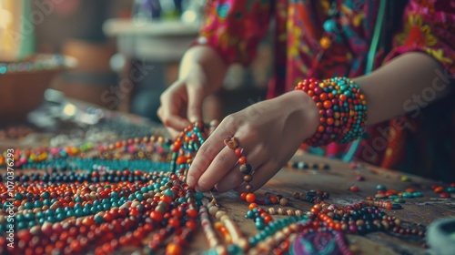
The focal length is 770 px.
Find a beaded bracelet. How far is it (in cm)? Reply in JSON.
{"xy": [336, 109], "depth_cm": 84.6}
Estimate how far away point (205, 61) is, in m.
1.104
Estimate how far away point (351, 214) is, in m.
0.763
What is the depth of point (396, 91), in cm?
91.1
